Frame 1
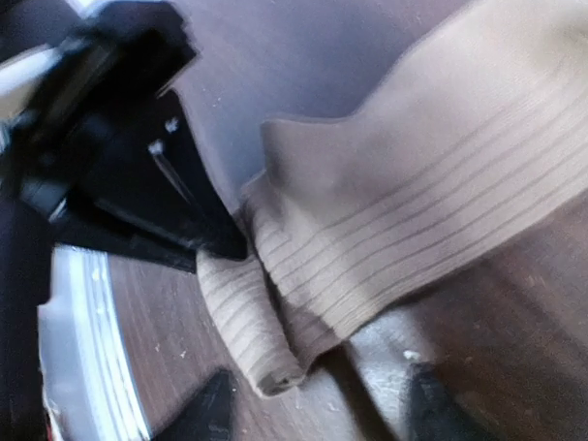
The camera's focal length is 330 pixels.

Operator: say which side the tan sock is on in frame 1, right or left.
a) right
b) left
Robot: a
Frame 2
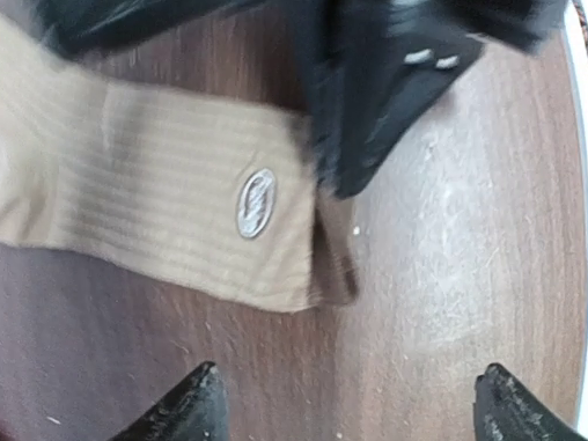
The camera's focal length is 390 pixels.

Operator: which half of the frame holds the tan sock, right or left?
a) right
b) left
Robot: b
